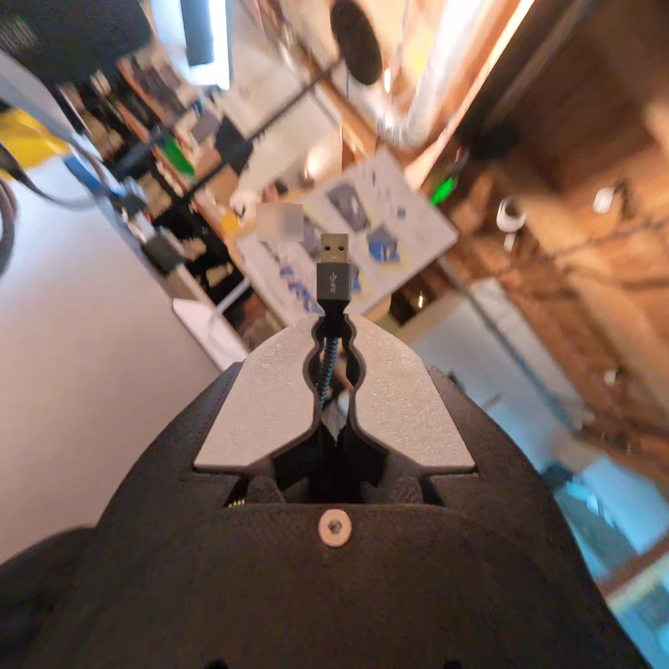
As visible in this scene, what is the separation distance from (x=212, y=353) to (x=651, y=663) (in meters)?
6.98

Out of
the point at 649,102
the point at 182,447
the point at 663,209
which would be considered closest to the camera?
the point at 182,447

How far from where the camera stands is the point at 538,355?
4730 mm

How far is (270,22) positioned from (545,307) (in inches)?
218.15

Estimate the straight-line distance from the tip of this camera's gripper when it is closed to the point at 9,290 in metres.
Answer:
0.34

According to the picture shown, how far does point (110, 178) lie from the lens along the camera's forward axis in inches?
25.87

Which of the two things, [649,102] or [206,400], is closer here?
[206,400]

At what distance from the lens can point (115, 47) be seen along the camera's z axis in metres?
0.14

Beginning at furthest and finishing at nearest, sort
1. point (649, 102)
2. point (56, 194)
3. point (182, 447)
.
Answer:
point (649, 102), point (56, 194), point (182, 447)

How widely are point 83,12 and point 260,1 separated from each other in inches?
220.63

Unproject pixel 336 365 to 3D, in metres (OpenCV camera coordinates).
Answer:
(0.013, 0.205, 1.870)

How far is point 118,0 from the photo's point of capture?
136 millimetres

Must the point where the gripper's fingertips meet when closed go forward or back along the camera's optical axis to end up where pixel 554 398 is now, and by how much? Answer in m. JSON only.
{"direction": "forward", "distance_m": 4.450}

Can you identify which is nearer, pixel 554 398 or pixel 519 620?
pixel 519 620

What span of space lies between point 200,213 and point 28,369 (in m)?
1.83

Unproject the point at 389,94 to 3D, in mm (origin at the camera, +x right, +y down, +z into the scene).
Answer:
(652, -2874, 3358)

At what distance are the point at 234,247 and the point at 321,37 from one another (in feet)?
12.41

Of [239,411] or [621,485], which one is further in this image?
[621,485]

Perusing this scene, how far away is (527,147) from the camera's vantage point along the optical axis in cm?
276.2

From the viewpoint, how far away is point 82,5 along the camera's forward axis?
13.2 cm

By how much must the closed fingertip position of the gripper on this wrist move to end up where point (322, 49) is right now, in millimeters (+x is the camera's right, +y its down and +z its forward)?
(-126, -3085, 2899)

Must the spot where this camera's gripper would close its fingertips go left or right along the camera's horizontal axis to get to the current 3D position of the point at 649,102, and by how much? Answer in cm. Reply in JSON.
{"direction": "right", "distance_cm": 185.9}

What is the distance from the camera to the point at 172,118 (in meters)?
0.79

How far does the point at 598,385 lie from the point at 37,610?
5.79 meters

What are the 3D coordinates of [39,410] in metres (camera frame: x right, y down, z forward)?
(-0.239, 0.062, 0.227)

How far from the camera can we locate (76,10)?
132 mm

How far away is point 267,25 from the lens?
158.18 inches
